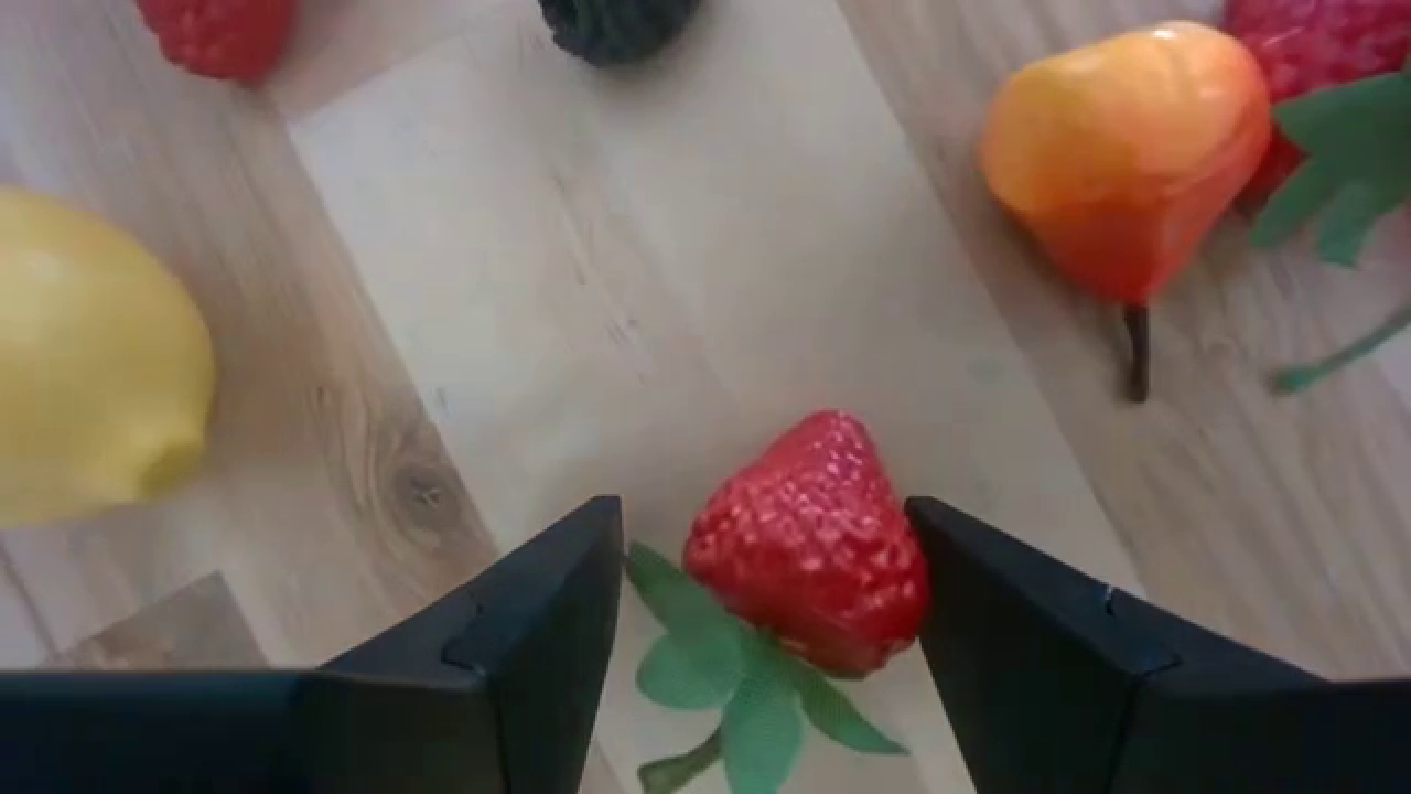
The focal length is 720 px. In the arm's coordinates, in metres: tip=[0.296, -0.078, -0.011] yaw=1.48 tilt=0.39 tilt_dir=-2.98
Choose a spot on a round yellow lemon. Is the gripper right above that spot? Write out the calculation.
Round yellow lemon: at (89, 356)
Going straight down, the gripper lands at: (776, 528)
Gap right in the picture ≈ -0.085 m
Gap up in the picture ≈ 0.024 m
Picture right, in the arm's axes = (cos(yaw), sin(yaw)) = (cos(1.48), sin(1.48)) = (0.091, 0.996)
Picture up, in the arm's axes = (-sin(yaw), cos(yaw)) = (-0.996, 0.091)
Move = gap right * picture right + gap up * picture up = -0.085 * (0.091, 0.996) + 0.024 * (-0.996, 0.091) = (-0.032, -0.082) m
Goal = tip + move = (0.296, -0.078) + (-0.032, -0.082) = (0.264, -0.160) m
Distance to move = sqrt((-0.032)^2 + (-0.082)^2) = 0.088 m
Lined up (within 0.02 m)? 0.088 >= 0.02, so no
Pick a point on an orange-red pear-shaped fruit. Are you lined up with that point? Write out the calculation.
Orange-red pear-shaped fruit: at (1125, 155)
Going straight down, the gripper lands at: (776, 528)
Gap right in the picture ≈ 0.041 m
Gap up in the picture ≈ 0.047 m
Picture right, in the arm's axes = (cos(yaw), sin(yaw)) = (cos(1.48), sin(1.48)) = (0.091, 0.996)
Picture up, in the arm's axes = (-sin(yaw), cos(yaw)) = (-0.996, 0.091)
Move = gap right * picture right + gap up * picture up = 0.041 * (0.091, 0.996) + 0.047 * (-0.996, 0.091) = (-0.043, 0.045) m
Goal = tip + move = (0.296, -0.078) + (-0.043, 0.045) = (0.253, -0.033) m
Distance to move = sqrt((-0.043)^2 + 0.045^2) = 0.062 m
Lined up (within 0.02 m)? 0.062 >= 0.02, so no
